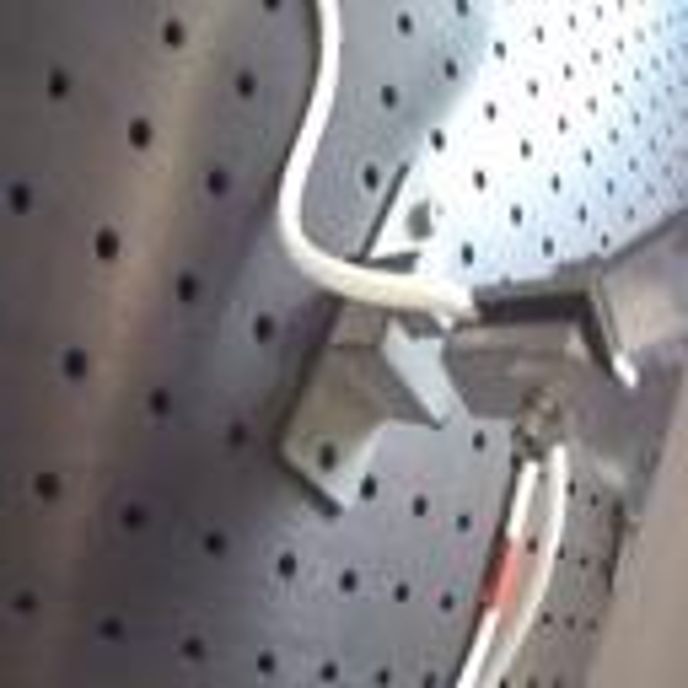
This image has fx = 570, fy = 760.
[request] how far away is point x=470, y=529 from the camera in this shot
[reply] Roughly 21.5 centimeters.
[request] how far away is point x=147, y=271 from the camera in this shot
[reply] Roughly 14.2 centimeters.
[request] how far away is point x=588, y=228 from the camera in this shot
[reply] Roughly 26.7 centimeters.
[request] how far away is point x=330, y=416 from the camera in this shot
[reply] Roughly 17.2 centimeters.
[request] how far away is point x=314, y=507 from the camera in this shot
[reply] Roughly 17.3 centimeters.
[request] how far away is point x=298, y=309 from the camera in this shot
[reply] Roughly 17.0 centimeters.
